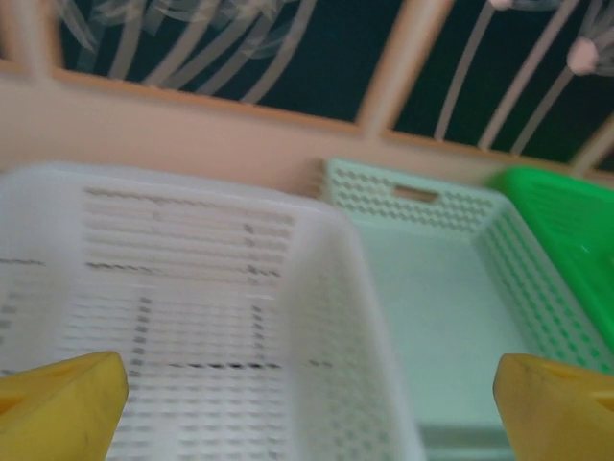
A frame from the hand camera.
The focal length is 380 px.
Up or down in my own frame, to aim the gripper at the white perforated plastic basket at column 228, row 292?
down
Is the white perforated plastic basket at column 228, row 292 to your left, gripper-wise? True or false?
true
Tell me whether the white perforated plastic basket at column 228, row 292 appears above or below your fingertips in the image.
above
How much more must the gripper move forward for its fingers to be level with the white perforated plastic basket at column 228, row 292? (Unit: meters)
0.225
